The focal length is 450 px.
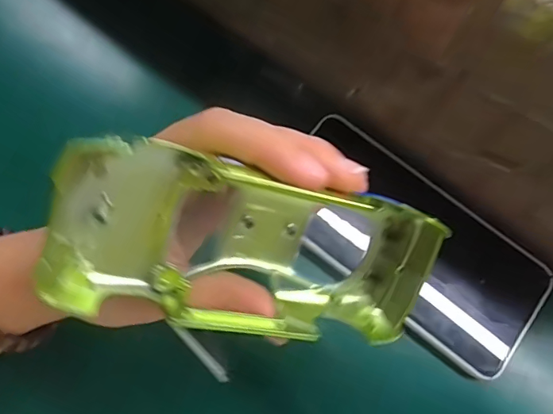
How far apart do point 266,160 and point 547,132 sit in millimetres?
138

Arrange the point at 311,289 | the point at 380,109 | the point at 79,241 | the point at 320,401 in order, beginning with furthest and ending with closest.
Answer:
the point at 320,401, the point at 380,109, the point at 311,289, the point at 79,241

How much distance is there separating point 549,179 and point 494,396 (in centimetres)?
31.4

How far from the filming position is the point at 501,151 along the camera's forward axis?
229 mm

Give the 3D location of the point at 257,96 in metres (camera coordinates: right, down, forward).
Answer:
(-0.013, -0.075, 0.304)

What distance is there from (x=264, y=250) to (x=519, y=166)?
14.0cm

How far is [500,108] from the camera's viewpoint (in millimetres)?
206

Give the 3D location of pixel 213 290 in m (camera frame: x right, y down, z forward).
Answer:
(-0.023, 0.030, 0.162)

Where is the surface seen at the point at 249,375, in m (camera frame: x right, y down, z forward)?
(-0.027, 0.168, 0.446)

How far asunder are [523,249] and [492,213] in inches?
1.23

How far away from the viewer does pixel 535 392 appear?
1.405 feet

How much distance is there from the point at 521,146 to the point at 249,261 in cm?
14.2

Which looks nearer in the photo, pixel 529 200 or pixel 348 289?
pixel 348 289

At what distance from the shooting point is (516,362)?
453 millimetres

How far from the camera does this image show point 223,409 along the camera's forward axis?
435 millimetres

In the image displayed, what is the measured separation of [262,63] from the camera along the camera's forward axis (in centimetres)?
28.9

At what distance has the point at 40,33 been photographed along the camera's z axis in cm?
61.9

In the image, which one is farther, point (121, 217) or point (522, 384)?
point (522, 384)

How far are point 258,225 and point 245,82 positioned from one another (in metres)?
0.154

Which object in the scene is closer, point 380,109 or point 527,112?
point 527,112

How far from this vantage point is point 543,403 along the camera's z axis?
42.2 centimetres

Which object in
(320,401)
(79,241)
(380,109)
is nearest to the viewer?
(79,241)

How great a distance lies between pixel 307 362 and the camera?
440 millimetres
